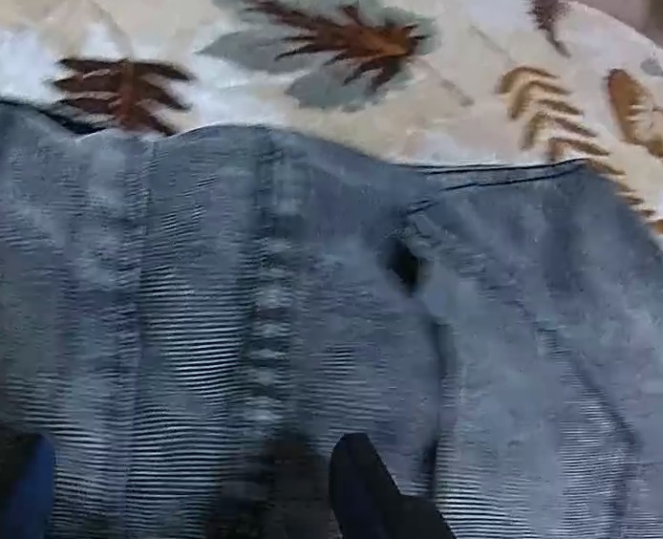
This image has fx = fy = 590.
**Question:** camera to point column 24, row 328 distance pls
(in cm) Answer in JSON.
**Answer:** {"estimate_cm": 12.5}

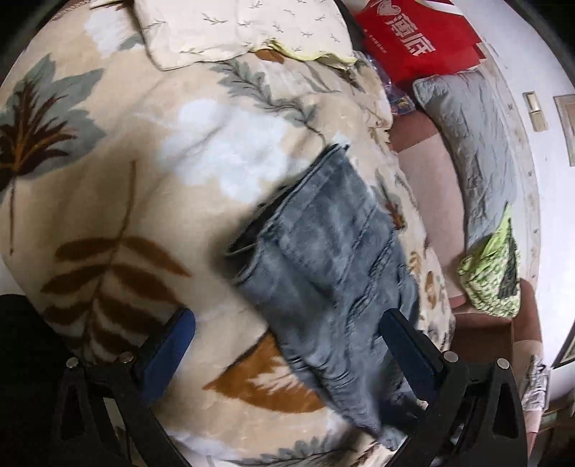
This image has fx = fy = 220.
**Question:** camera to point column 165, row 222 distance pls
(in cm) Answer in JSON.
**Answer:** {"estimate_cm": 10.2}

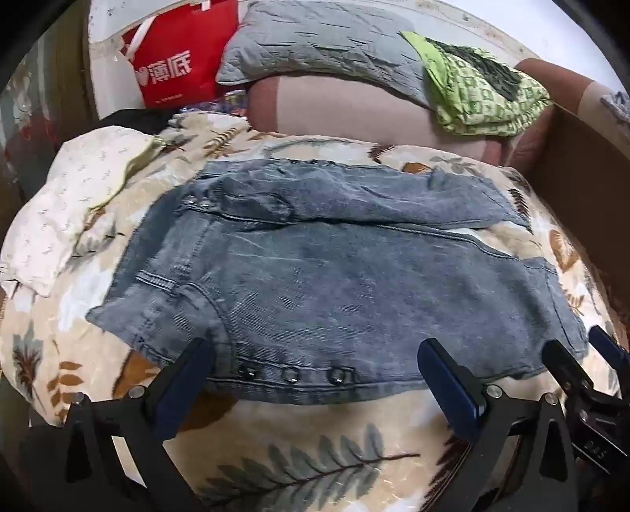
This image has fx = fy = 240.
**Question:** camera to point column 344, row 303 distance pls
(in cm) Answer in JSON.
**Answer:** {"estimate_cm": 22.5}

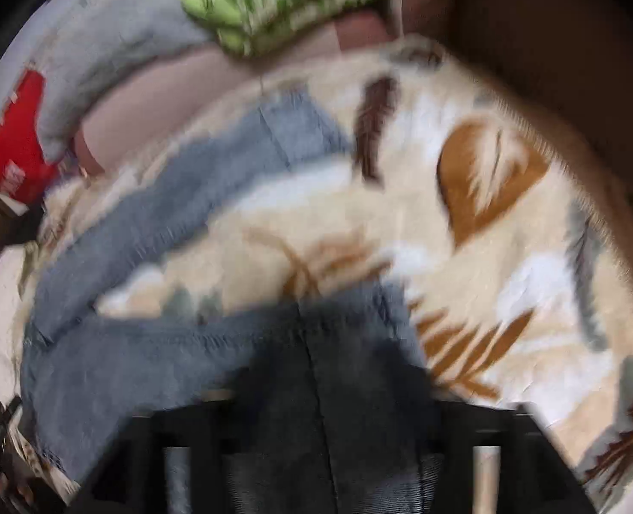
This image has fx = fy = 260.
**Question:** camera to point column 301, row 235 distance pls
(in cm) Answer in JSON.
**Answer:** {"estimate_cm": 17.4}

